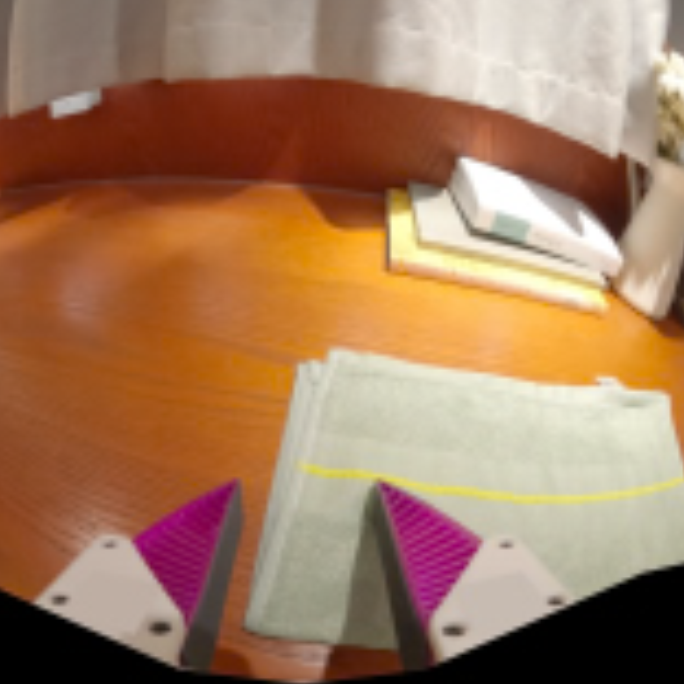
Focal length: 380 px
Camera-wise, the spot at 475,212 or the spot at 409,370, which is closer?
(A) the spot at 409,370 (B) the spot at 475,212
(A)
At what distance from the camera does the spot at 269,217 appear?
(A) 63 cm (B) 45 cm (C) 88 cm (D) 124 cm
(B)
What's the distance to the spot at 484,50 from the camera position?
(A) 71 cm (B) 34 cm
(B)
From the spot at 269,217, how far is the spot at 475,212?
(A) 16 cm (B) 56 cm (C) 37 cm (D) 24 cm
(D)
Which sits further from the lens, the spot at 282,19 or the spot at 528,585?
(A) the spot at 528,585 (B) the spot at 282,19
(B)
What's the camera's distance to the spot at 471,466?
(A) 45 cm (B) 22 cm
(B)
